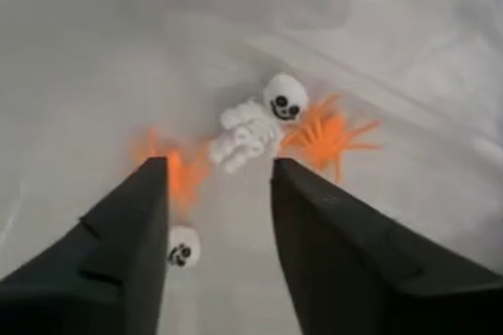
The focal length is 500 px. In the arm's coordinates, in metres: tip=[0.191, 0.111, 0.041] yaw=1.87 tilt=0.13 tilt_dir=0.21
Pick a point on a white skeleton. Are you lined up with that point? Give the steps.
White skeleton: pixel (256, 121)
Where the gripper would land: (221, 90)
Gap right in the image ≈ 0.011 m
Gap up in the image ≈ -0.011 m
Image right, in the arm's axes = (cos(yaw), sin(yaw)) = (cos(1.87), sin(1.87)) = (-0.295, 0.956)
Image up, in the arm's axes = (-sin(yaw), cos(yaw)) = (-0.956, -0.295)
Move = gap right × image right + gap up × image up = 0.011 × (-0.295, 0.956) + (-0.011) × (-0.956, -0.295) = (0.007, 0.014) m
Goal = tip + move = (0.191, 0.111) + (0.007, 0.014) = (0.198, 0.125) m
Length of the move = √(0.007² + 0.014²) = 0.016 m
Lined up (within 0.02 m)? 0.016 < 0.02, so yes
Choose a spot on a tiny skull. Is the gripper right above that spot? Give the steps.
Tiny skull: pixel (183, 245)
Where the gripper would land: (221, 90)
Gap right in the image ≈ -0.012 m
Gap up in the image ≈ -0.056 m
Image right, in the arm's axes = (cos(yaw), sin(yaw)) = (cos(1.87), sin(1.87)) = (-0.295, 0.956)
Image up, in the arm's axes = (-sin(yaw), cos(yaw)) = (-0.956, -0.295)
Move = gap right × image right + gap up × image up = -0.012 × (-0.295, 0.956) + (-0.056) × (-0.956, -0.295) = (0.057, 0.005) m
Goal = tip + move = (0.191, 0.111) + (0.057, 0.005) = (0.248, 0.116) m
Length of the move = √(0.057² + 0.005²) = 0.057 m
Lined up (within 0.02 m)? 0.057 ≥ 0.02, so no
